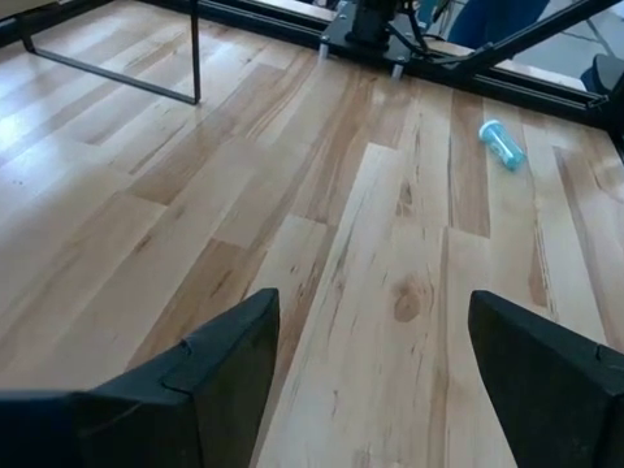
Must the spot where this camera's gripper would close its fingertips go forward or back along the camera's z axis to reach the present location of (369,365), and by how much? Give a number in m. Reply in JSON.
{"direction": "forward", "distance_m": 0.156}

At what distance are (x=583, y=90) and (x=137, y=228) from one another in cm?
68.6

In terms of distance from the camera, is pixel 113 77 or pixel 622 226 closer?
pixel 622 226

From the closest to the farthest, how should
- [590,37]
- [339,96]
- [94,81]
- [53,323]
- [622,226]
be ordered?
[53,323] < [622,226] < [94,81] < [339,96] < [590,37]

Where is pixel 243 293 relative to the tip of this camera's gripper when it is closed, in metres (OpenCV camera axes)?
(-0.065, 0.021, 0.185)

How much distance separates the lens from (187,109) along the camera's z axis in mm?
447

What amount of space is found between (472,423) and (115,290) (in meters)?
0.240

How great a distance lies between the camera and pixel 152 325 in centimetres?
26.8

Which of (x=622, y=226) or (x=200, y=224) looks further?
(x=622, y=226)

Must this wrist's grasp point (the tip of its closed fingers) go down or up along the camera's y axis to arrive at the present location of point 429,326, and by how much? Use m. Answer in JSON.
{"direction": "down", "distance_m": 0.046}

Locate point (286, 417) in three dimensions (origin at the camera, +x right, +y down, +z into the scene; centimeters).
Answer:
(-1.4, 10.3, 23.7)

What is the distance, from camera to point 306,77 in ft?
1.784

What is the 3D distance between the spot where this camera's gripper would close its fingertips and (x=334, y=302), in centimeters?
19.1

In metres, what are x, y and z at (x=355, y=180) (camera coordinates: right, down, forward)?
(0.042, -0.051, 0.401)

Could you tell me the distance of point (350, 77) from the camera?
0.564m

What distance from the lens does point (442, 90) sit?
1.897 ft

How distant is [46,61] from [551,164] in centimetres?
58.0

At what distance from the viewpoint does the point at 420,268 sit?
1.084 ft

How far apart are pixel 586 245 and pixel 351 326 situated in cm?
25.8

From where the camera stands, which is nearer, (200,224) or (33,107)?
(200,224)

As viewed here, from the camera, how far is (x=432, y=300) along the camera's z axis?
0.309 m

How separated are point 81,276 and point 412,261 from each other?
23.7cm

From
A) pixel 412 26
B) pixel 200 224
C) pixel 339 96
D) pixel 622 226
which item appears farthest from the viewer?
pixel 412 26

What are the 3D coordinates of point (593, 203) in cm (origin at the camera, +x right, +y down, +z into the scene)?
(30.5, -3.3, 43.1)

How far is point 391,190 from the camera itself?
0.399m

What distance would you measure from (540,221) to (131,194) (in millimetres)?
370

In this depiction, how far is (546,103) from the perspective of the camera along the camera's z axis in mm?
568
